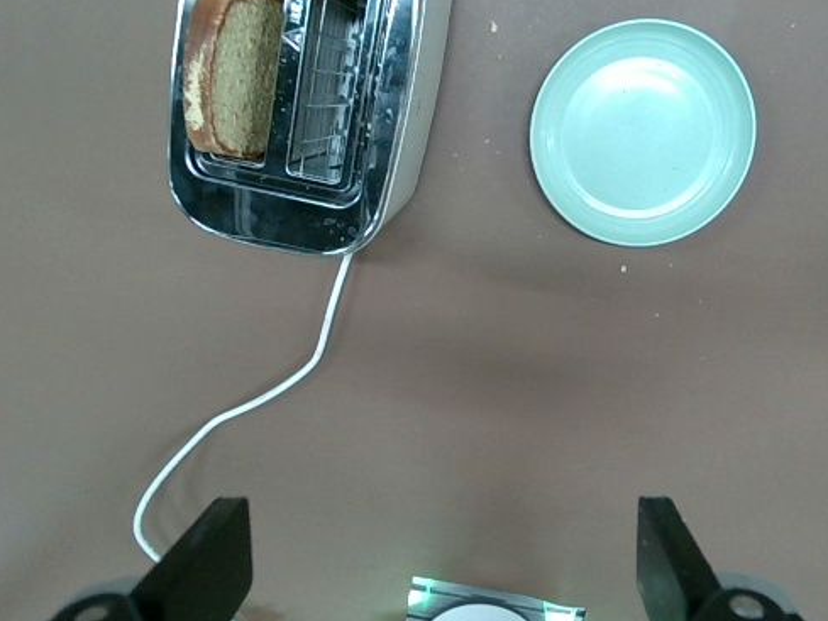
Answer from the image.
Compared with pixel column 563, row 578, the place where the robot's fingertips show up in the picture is higher.
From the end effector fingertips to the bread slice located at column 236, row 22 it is 33.7 cm.
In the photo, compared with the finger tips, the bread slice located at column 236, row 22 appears higher.
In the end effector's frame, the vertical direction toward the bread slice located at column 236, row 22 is up.
